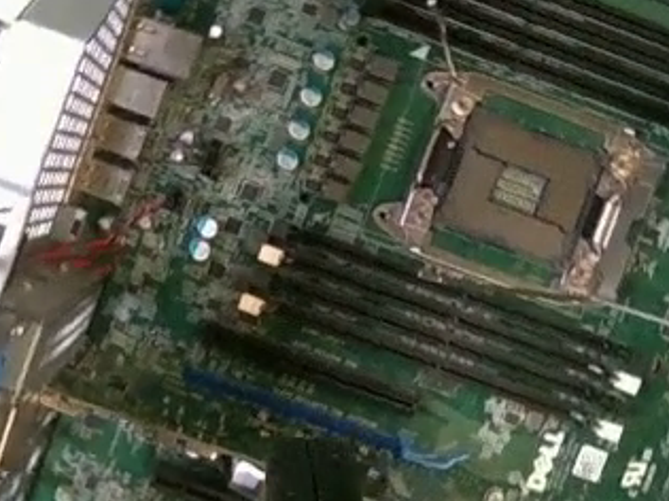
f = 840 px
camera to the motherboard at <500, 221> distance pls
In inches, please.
The camera is 13.4in from the motherboard at <500, 221>.
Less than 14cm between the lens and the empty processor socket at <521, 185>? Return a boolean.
false
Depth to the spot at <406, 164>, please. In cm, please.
The spot at <406, 164> sits about 33.6cm away.
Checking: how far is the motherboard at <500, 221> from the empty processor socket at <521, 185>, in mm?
approx 17mm
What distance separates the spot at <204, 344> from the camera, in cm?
About 33.3cm.
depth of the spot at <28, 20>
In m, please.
The depth is 0.173m.
